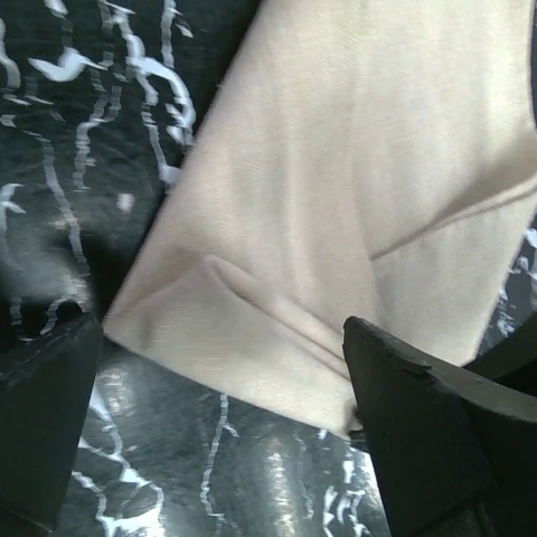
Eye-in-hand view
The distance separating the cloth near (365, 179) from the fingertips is 11.8 cm.
